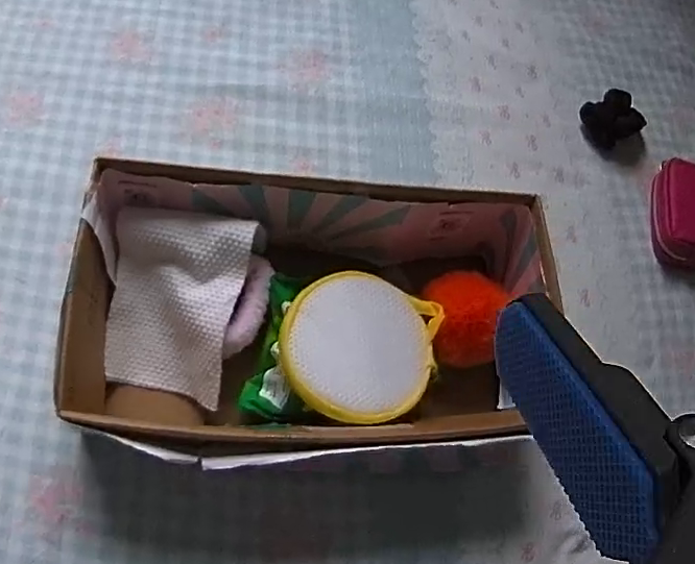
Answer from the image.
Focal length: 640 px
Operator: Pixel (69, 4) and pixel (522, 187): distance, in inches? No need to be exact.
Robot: They're about 19 in apart.
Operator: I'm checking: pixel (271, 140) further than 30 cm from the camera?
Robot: yes
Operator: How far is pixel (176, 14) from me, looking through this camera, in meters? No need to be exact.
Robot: Somewhere near 0.57 m.
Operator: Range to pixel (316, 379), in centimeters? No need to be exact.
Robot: 41 cm or so.
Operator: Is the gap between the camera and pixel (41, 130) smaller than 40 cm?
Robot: no
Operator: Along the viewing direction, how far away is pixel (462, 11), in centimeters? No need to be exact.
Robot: Close to 64 cm.
